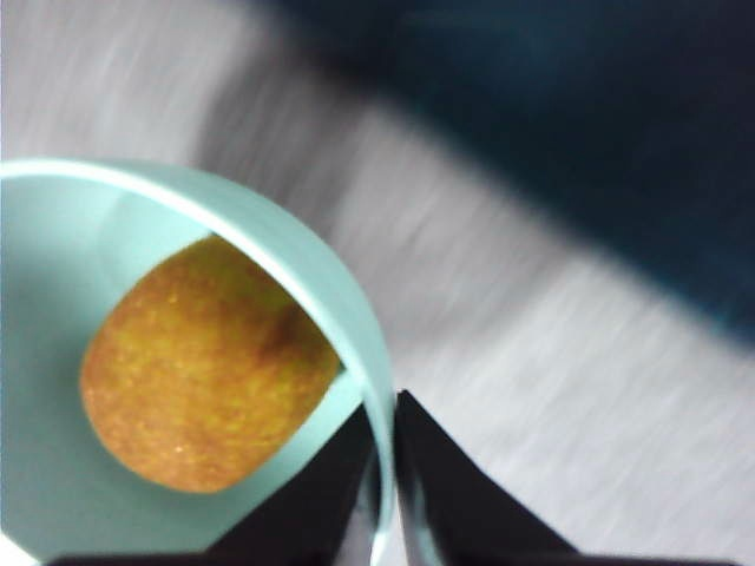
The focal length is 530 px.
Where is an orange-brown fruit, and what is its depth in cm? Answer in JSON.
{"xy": [208, 366], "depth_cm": 11.6}
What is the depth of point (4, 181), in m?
0.099
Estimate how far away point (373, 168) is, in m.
0.166
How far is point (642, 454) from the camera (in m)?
0.193
